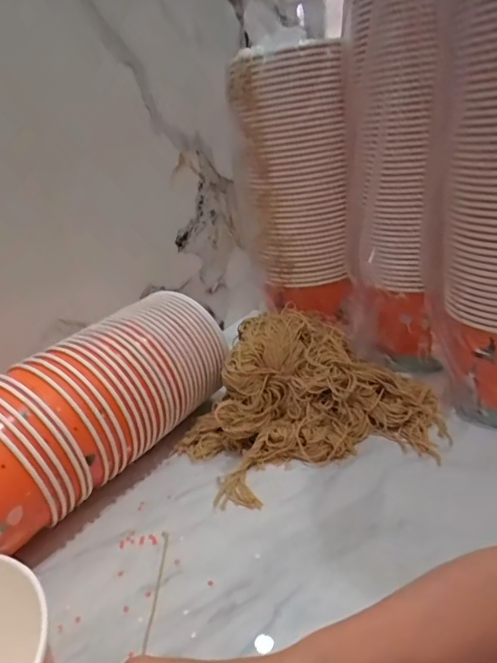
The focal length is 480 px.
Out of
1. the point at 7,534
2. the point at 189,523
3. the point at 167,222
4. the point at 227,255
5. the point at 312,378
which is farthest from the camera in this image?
the point at 227,255

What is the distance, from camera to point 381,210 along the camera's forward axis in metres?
0.623

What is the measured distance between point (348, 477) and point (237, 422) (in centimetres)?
13.9

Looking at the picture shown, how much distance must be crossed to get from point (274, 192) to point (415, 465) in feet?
1.285

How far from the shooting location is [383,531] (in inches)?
18.13

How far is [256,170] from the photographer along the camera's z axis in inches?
26.45

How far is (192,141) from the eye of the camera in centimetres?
77.9

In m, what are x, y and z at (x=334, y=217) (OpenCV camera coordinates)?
(0.118, -0.157, 0.665)

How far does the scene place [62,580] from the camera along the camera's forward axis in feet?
1.470

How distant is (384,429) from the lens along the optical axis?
583 millimetres

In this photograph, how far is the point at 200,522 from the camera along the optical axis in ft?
1.626

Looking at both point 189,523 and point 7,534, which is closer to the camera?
point 7,534

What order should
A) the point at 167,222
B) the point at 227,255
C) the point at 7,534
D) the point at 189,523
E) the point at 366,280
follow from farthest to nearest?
the point at 227,255
the point at 167,222
the point at 366,280
the point at 189,523
the point at 7,534

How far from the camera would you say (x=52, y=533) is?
500 mm

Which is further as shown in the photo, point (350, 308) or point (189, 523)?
point (350, 308)

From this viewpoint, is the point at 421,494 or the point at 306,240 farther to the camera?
the point at 306,240

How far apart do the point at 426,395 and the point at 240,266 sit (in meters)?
0.435

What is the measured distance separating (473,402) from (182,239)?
1.633 feet

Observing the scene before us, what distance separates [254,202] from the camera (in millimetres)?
692

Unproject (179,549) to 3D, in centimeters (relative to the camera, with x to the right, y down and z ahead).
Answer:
(-6.7, 21.1, 46.7)

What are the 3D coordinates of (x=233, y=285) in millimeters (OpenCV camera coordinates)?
(-28, -88, 918)

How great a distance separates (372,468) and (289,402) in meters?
0.117

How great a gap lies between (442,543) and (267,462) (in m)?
0.200
